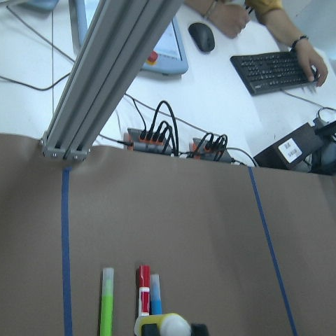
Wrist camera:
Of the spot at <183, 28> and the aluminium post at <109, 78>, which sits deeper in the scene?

spot at <183, 28>

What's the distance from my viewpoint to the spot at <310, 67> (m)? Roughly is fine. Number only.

1.25

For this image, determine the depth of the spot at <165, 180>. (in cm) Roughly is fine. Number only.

59

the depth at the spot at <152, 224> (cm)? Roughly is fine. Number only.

53

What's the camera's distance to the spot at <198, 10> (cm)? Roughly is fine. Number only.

110

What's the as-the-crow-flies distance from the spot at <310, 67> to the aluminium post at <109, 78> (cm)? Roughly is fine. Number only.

111

